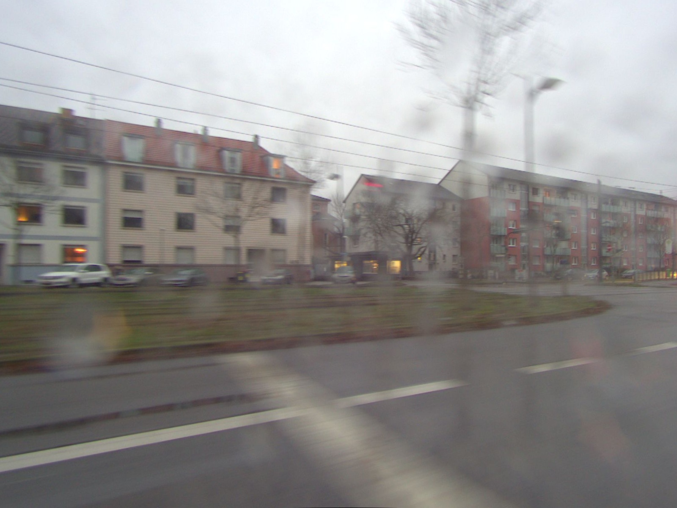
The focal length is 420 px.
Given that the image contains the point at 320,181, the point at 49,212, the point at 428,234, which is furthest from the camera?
the point at 428,234

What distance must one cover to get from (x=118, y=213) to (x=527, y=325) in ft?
114

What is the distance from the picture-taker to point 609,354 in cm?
665

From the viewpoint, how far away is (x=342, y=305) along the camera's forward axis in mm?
11733

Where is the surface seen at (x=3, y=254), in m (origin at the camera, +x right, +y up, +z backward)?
(-25.13, -0.02, -31.91)

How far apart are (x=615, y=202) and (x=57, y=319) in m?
91.7

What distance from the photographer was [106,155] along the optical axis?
34578mm

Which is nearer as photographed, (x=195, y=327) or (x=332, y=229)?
(x=195, y=327)

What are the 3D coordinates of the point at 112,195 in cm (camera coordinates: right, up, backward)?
(-1879, 466, -3521)

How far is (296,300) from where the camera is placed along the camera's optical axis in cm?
1386

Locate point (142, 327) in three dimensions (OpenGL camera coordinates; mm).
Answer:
(-3561, -1274, -7650)

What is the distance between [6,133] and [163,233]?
13.2 m

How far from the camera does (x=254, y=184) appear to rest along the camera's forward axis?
41.1 meters

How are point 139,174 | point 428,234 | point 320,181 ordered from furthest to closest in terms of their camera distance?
point 428,234 → point 139,174 → point 320,181

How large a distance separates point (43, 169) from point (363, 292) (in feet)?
97.7

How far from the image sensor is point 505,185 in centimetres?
6276

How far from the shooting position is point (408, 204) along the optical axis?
6037 centimetres

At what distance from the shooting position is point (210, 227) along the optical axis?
38984 millimetres

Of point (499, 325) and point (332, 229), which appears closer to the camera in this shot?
point (499, 325)

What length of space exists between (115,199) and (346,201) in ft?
122

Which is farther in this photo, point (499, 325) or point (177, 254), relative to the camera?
point (177, 254)

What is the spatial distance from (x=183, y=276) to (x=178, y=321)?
20034mm

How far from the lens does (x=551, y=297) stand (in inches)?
566
